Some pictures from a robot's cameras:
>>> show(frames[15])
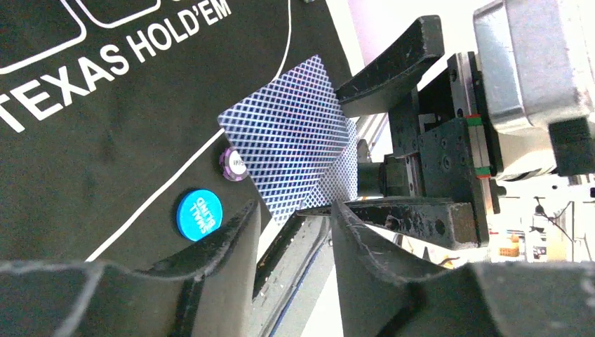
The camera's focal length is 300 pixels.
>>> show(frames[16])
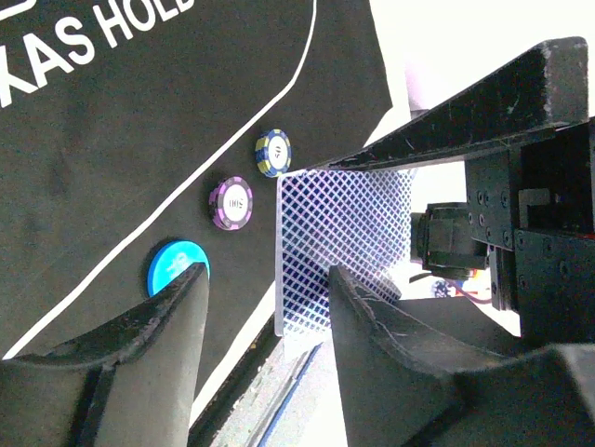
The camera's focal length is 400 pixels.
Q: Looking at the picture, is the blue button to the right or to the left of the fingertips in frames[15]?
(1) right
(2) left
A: (2) left
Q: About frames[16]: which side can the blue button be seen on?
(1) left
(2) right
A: (1) left
